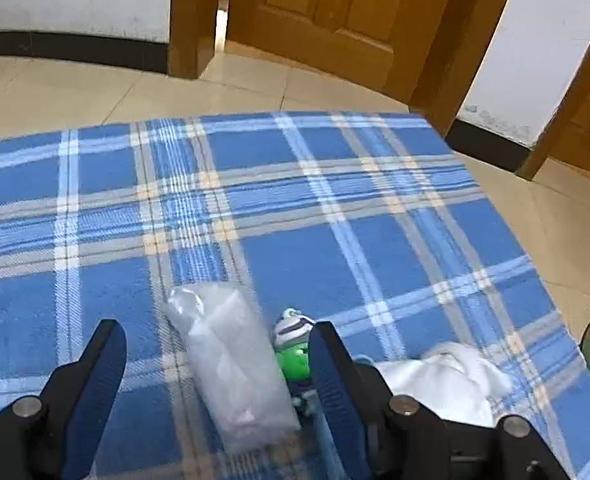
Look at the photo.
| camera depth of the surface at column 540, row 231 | 120.1 centimetres |
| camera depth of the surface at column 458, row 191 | 28.4 centimetres |
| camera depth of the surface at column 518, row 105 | 115.6 centimetres |
